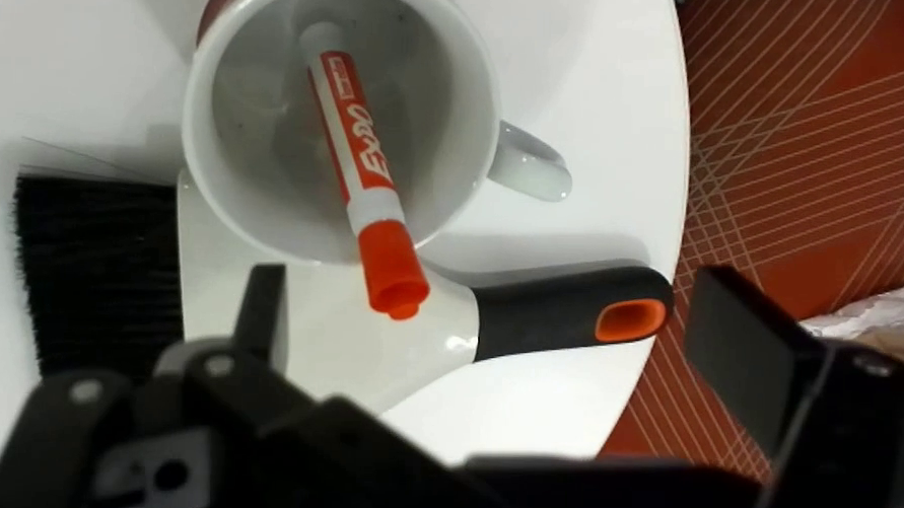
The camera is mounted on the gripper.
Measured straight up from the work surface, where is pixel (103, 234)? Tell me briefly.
Its height is 1.8 centimetres.

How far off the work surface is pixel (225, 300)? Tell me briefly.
Its height is 2.4 centimetres.

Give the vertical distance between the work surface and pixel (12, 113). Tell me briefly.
It's 0.0 centimetres up.

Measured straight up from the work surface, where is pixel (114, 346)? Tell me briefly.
Its height is 2.1 centimetres.

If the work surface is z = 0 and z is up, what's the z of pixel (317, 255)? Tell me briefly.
It's 6.9 centimetres up.

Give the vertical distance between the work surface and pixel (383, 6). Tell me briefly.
Its height is 2.0 centimetres.

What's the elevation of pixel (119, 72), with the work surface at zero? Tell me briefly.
It's 0.0 centimetres up.

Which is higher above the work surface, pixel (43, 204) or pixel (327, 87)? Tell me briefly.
Pixel (327, 87) is higher.

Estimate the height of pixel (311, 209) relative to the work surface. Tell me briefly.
It's 4.3 centimetres up.

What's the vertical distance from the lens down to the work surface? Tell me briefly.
The camera is at 29.3 centimetres.

